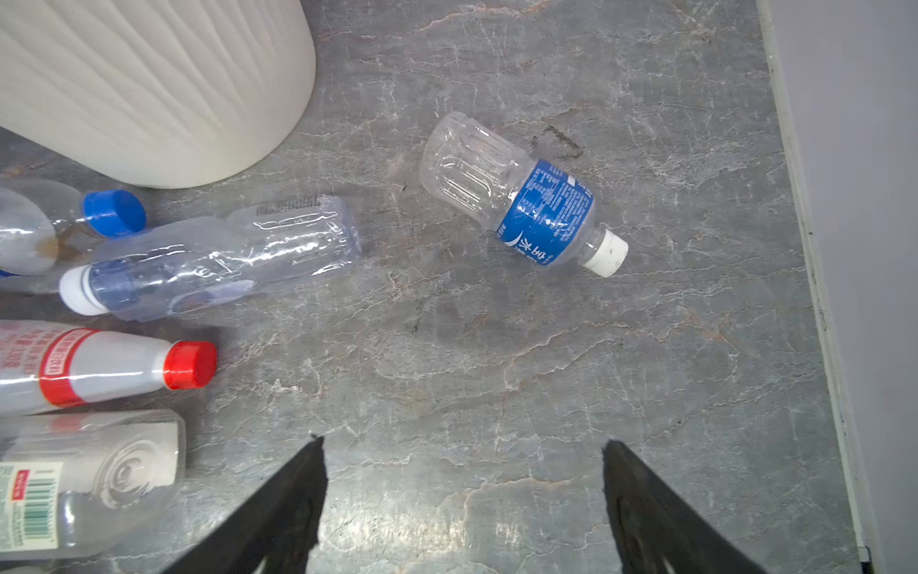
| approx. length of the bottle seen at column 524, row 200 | 0.162 m |
